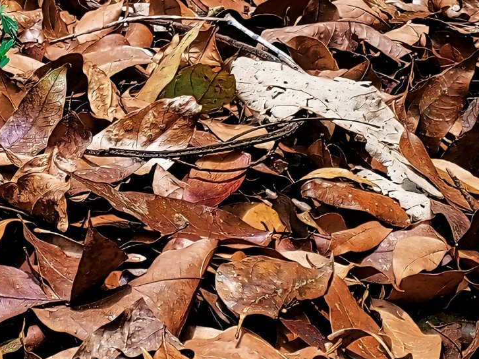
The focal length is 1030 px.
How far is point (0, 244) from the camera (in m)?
0.618
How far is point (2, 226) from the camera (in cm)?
61.4
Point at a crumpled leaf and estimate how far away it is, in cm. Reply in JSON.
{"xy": [333, 106], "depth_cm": 67.9}
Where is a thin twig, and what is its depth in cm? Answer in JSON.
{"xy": [181, 27], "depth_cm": 78.9}
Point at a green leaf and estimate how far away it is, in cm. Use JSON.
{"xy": [203, 85], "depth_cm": 70.1}
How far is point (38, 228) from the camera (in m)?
0.613
